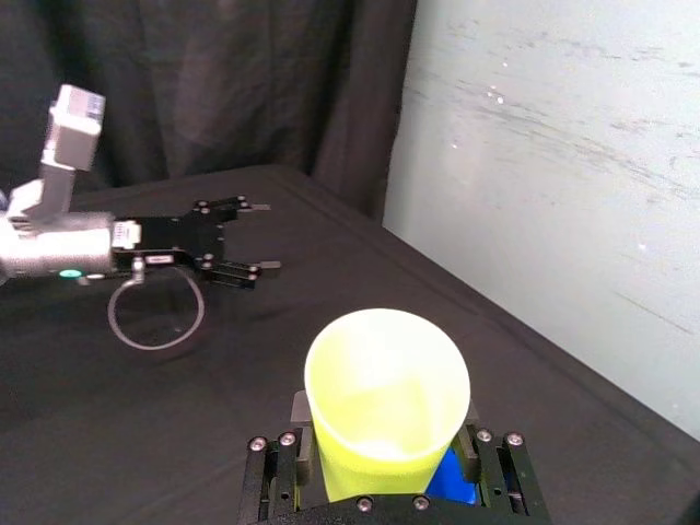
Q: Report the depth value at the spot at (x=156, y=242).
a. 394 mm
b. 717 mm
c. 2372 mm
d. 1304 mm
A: a
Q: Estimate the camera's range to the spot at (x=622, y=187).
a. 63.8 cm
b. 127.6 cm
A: a
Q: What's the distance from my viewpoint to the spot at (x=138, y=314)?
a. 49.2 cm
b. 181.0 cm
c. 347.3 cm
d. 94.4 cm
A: a
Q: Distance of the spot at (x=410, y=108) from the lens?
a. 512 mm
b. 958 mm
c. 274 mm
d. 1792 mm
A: b
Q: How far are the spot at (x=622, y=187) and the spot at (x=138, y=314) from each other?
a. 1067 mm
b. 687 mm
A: b
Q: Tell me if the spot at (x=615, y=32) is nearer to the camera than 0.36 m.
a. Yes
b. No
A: b
